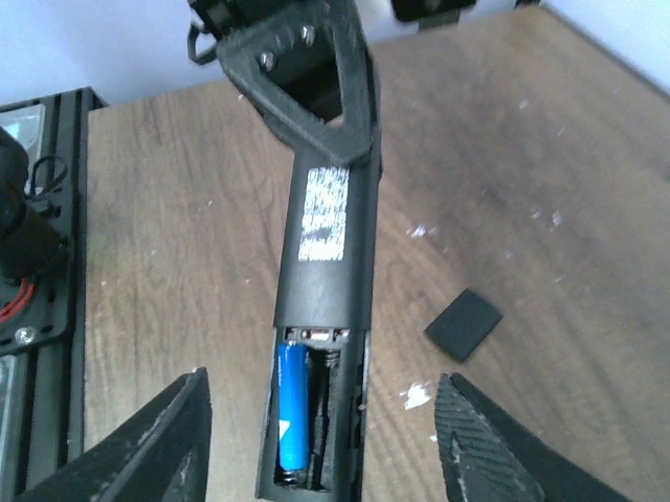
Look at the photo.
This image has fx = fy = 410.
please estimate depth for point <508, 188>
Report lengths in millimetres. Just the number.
435
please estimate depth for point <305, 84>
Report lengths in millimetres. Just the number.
201
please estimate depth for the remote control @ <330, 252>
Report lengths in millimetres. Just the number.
158
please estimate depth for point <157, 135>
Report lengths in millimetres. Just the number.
520
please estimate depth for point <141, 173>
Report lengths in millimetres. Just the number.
483
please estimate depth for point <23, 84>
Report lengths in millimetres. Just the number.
572
